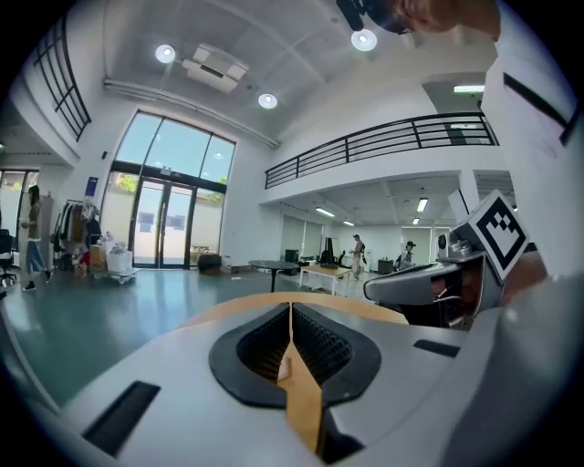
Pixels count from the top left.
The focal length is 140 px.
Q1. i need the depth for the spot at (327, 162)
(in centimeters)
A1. 292.3

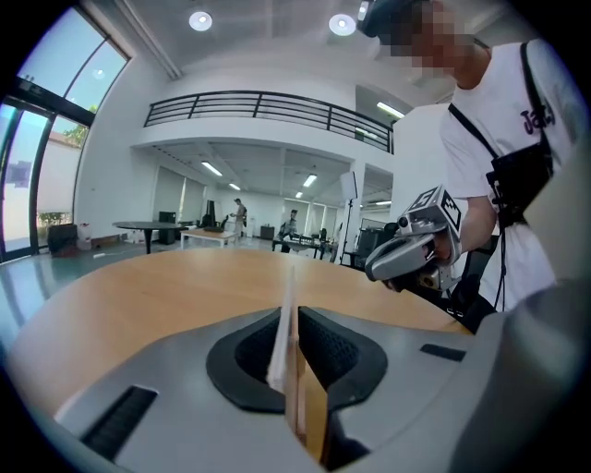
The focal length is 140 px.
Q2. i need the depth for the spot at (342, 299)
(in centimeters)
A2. 32.2

